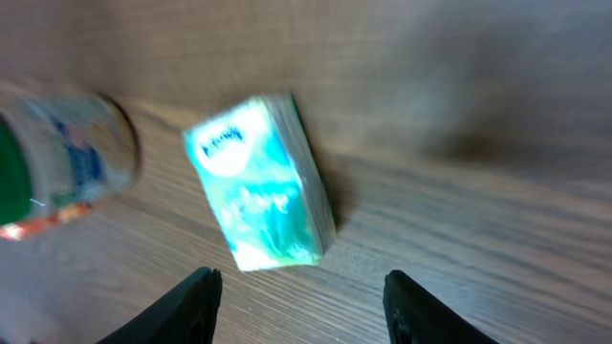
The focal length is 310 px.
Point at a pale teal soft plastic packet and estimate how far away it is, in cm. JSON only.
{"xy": [243, 161], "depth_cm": 13.1}
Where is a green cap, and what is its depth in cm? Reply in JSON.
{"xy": [15, 189], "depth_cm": 14.6}
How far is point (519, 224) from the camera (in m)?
0.117
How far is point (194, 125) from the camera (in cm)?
17.7
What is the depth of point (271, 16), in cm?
13.8
